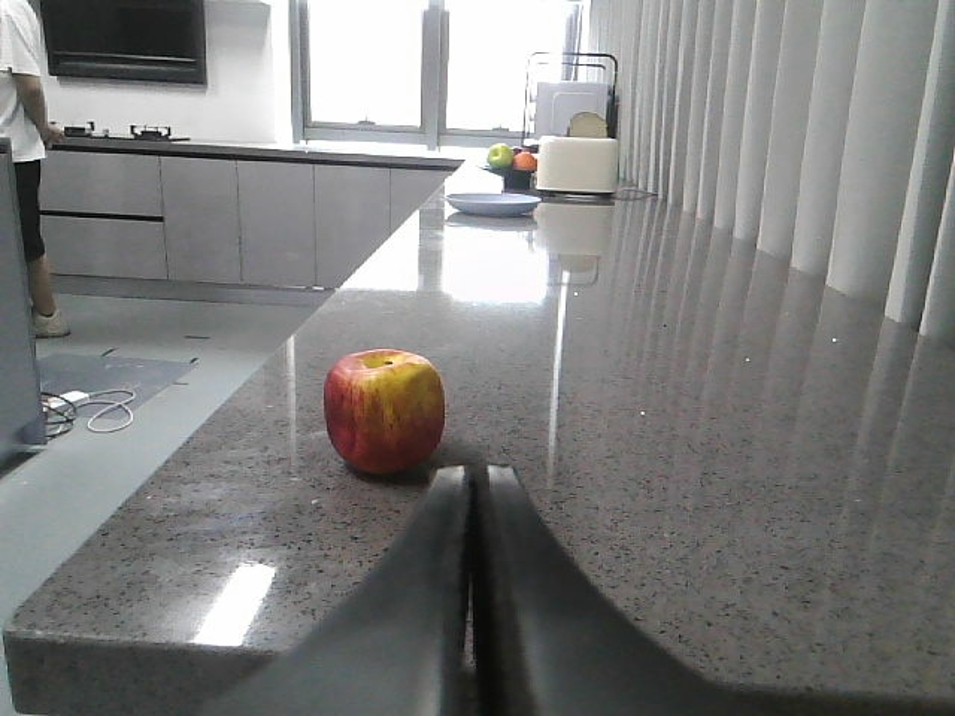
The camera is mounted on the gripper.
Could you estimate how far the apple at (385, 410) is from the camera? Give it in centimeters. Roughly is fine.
Looks like 42 cm.
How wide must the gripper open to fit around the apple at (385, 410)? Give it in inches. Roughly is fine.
roughly 3 in
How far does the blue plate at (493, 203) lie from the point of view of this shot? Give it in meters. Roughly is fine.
Approximately 1.63 m.
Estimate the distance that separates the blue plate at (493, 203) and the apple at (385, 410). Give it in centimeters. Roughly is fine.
It's about 126 cm.
